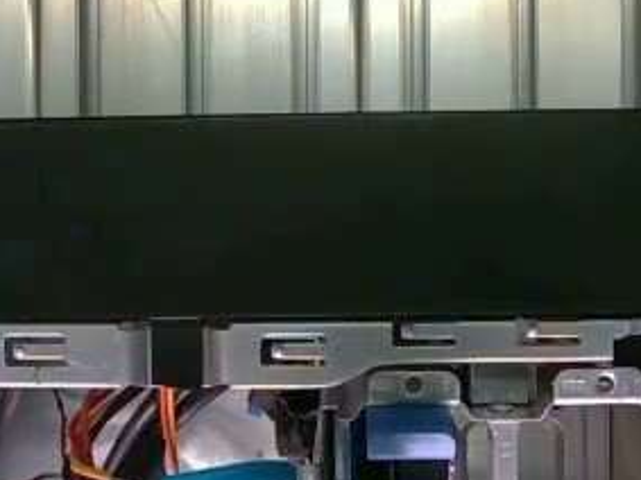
What's the camera's distance to point <261, 180>?

about 15.7cm

What's the camera depth reading for point <32, 1>?

about 33.1cm

How far away does point <562, 399> sit from the point where this was shot?

about 17.2cm

What depth would a depth sensor at the camera report for point <585, 415>?

about 32.6cm

Report the point-to-point distance between point <562, 399> and point <587, 93>.

about 18.4cm

Of the two, point <587, 93> and point <291, 250>, which is closest to the camera?

point <291, 250>

Let me check the distance from point <234, 306> to point <291, 250>.

about 1.4cm

